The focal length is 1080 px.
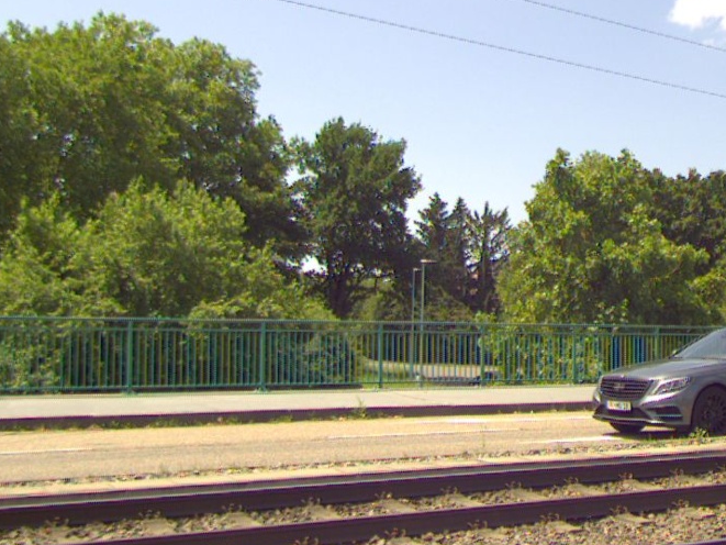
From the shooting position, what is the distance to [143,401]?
16.5m

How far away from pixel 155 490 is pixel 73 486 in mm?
601

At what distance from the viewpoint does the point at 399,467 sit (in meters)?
9.23

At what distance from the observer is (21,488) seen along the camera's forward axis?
27.5 ft

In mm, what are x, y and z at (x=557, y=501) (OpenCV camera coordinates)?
(1477, 1663, 8021)

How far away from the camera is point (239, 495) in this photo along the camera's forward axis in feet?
28.0

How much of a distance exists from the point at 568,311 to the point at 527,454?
16600mm

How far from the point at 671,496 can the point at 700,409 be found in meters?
6.35

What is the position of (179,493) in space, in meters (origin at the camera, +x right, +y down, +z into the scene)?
(-1.38, 1.64, 8.44)

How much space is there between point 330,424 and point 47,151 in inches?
2520

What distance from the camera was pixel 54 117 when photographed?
66233 mm

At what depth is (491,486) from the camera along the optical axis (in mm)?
9096

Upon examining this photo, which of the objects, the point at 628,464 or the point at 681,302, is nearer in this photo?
the point at 628,464

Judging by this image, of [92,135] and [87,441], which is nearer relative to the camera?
[87,441]

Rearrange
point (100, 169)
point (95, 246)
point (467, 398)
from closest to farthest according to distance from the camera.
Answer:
point (467, 398), point (95, 246), point (100, 169)

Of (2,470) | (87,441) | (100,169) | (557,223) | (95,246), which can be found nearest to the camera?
(2,470)

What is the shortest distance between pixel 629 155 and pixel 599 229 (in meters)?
2.38

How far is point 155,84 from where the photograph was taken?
82516 millimetres

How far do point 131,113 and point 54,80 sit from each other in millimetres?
5074

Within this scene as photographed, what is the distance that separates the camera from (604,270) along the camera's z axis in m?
26.8

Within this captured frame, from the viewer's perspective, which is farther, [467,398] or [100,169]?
[100,169]

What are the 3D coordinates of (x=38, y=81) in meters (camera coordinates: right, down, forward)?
(-18.68, -10.62, 66.13)

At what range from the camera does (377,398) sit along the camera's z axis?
1821cm
